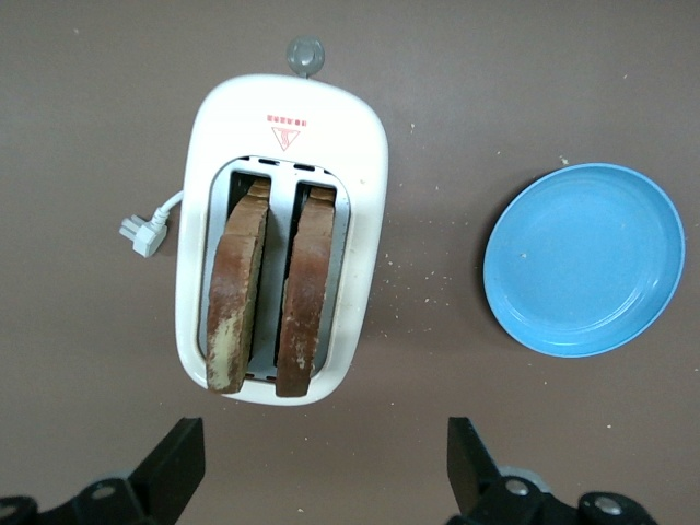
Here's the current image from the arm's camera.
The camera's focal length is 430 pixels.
- With 10 inches more along my pointing direction, would I still be short of the white toaster at column 279, row 234? Write 1 for yes and 0 for no.
- 0
- For alignment with the white toaster at column 279, row 234, would you move the gripper left or right?
- Left
